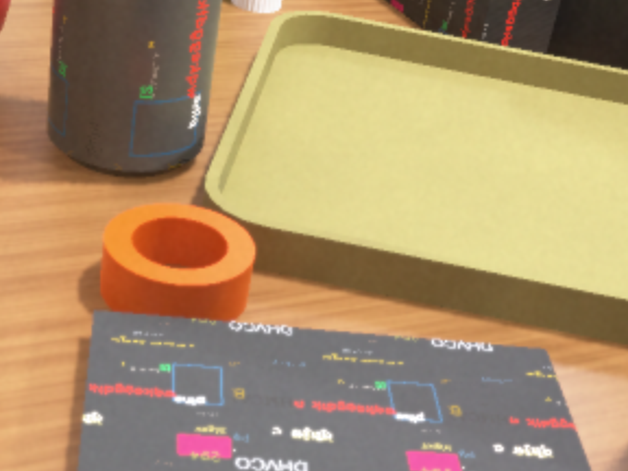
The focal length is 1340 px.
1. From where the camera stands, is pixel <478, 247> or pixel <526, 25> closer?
Should be pixel <478, 247>.
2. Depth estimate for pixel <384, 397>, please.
The camera is 40.2 centimeters from pixel <384, 397>.
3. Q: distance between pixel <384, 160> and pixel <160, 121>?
10.2 centimeters or so.
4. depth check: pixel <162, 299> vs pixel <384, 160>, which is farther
Pixel <384, 160> is the more distant one.
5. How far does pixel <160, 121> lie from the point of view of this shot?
About 49.5 centimeters from the camera.
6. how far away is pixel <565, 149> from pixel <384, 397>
Straight line: 22.1 centimeters.
